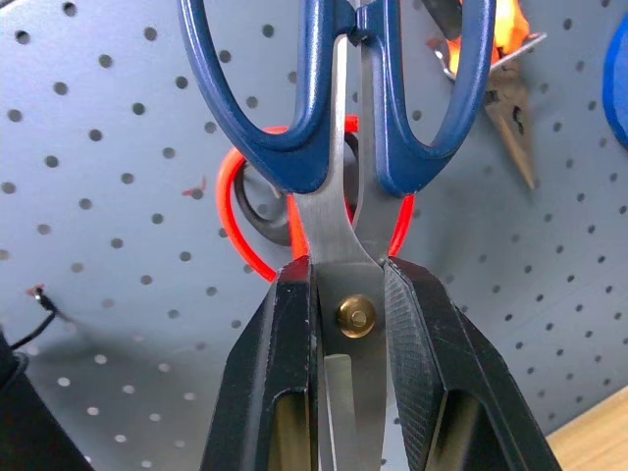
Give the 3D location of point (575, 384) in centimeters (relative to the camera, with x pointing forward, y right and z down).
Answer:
(29.3, 20.2, 11.3)

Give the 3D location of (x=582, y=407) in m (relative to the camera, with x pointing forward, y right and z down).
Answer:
(0.298, 0.211, 0.134)

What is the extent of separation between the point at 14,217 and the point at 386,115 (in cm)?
20.3

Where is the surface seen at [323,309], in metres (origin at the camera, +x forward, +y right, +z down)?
(0.094, 0.002, 0.018)

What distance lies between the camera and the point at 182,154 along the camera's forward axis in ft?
0.66

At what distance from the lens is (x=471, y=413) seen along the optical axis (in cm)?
6.0

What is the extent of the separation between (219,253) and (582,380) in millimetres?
289

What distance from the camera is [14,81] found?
0.605ft

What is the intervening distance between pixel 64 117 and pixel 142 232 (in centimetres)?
6.8

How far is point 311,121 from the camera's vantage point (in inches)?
3.31

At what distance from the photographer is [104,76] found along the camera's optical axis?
0.19 metres

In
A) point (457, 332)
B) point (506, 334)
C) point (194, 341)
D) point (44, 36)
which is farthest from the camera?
point (506, 334)

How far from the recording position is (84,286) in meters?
0.21

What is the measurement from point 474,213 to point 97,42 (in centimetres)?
22.6

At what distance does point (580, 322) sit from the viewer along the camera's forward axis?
0.28 m

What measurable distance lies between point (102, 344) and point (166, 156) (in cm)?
11.6

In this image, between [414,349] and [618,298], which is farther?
[618,298]

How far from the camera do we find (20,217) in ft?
0.65

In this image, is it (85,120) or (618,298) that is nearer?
(85,120)

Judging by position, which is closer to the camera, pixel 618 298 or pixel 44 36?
pixel 44 36

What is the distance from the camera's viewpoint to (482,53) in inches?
3.68

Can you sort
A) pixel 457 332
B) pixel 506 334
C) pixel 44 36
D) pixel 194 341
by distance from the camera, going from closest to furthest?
pixel 457 332 → pixel 44 36 → pixel 194 341 → pixel 506 334

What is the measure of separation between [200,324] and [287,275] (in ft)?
0.53
